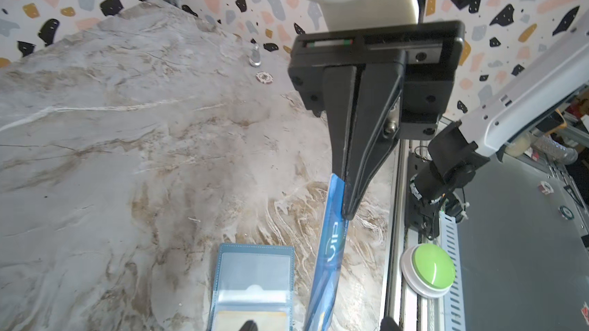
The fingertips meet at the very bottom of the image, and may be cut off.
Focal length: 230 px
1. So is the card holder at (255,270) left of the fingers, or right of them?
left
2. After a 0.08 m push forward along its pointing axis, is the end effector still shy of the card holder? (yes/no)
yes
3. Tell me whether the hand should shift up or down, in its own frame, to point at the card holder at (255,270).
down
